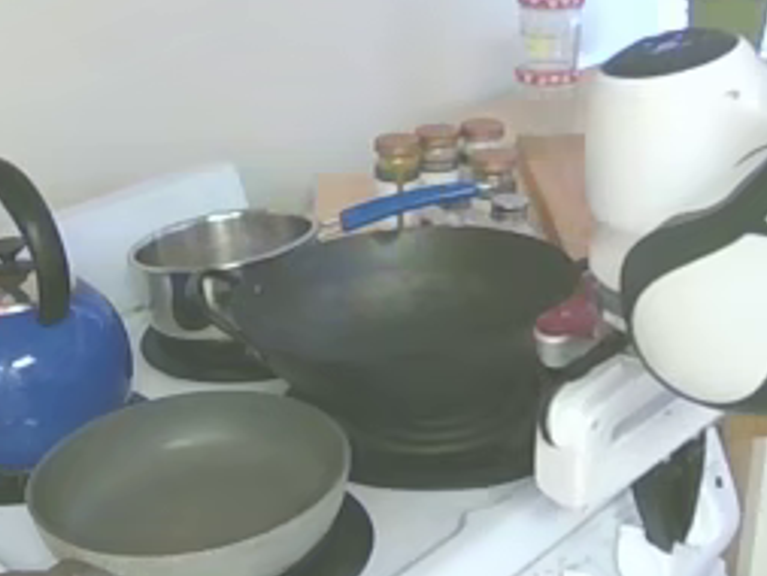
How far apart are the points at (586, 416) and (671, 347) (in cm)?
13.2
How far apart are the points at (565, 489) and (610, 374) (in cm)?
7.1
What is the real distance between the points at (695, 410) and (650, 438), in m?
0.04
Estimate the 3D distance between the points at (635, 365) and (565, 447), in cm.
6.2
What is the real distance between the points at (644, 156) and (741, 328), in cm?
13.0
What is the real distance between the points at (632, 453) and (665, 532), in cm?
10.9
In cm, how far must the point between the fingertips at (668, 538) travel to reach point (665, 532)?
2.2
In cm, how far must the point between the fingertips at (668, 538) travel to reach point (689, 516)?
2.5
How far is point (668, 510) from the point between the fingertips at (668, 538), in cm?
4.4
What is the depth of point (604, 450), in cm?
67.2
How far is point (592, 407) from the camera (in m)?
0.65
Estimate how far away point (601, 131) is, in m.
0.62
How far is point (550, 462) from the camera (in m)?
0.68
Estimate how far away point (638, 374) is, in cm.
66.9
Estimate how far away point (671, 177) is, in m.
0.60
